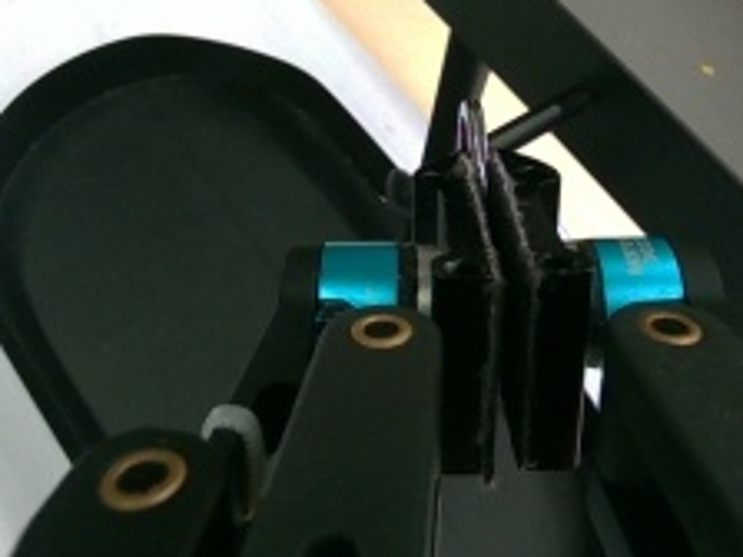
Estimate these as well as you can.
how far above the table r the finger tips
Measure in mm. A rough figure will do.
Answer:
Roughly 185 millimeters
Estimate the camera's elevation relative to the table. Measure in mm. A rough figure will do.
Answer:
Roughly 285 millimeters
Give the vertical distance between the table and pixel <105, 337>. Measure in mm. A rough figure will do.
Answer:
Roughly 0 millimeters
